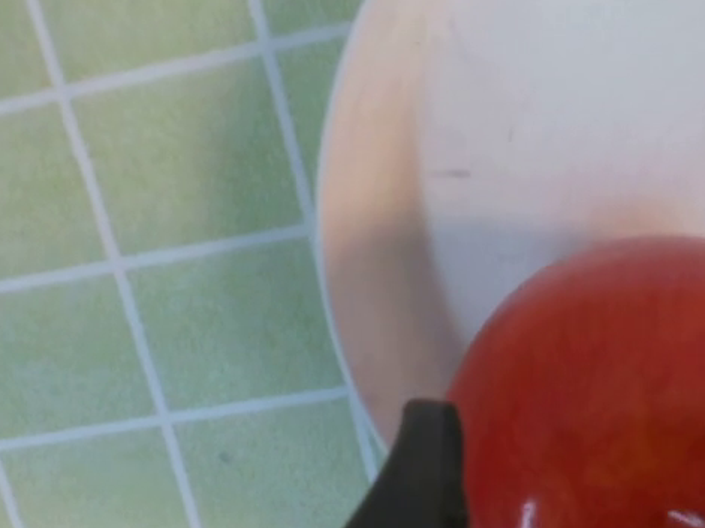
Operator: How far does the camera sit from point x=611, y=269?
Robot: 138 mm
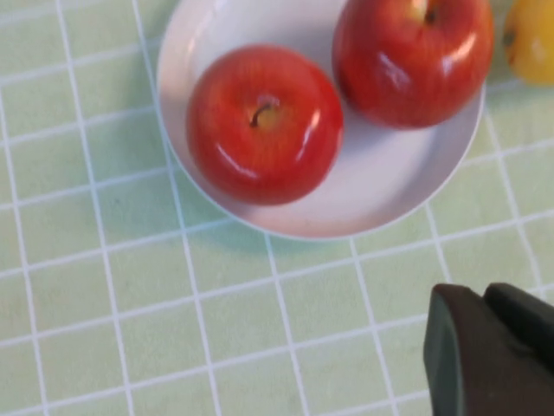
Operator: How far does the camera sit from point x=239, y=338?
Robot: 298 mm
